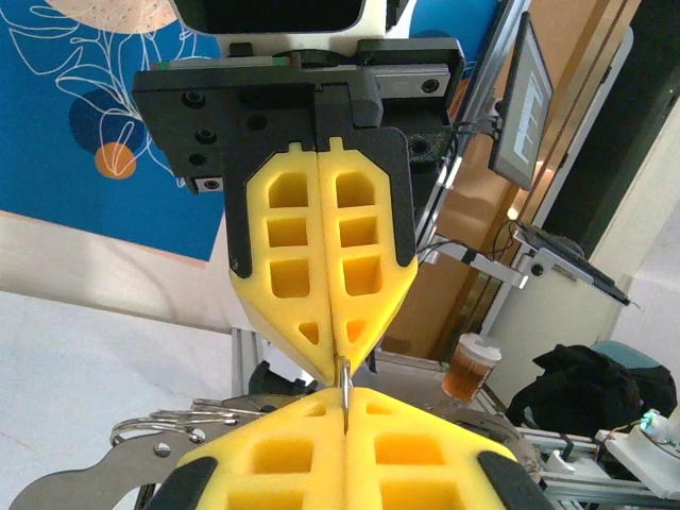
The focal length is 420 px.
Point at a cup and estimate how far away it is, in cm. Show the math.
Pixel: (475, 358)
Edge pixels: (448, 395), (486, 340)
Size in the image = sqrt((486 - 448)^2 + (395 - 340)^2) = 67 px
Actual size ≈ 14.2 cm
Distance from the camera = focal length * actual size / size in the image = 420 * 14.2 / 67 = 89.0 cm
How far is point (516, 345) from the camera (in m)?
2.345
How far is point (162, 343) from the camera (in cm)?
70.5
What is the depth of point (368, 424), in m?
0.073
